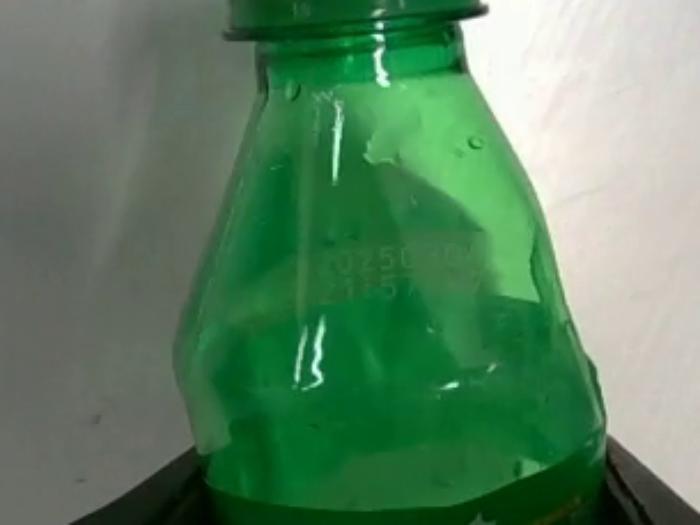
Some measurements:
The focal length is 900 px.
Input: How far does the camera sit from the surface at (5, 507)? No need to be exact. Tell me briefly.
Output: Roughly 0.19 m.
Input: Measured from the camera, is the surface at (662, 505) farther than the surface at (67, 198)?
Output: no
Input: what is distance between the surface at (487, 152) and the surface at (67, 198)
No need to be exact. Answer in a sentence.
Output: My estimate is 0.11 m.
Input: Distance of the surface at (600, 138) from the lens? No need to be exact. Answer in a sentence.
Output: The surface at (600, 138) sits about 0.19 m away.
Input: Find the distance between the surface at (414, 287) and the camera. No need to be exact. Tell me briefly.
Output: Roughly 0.10 m from the viewpoint.
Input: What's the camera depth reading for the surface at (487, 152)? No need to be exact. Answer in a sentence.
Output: The camera is 0.11 m from the surface at (487, 152).
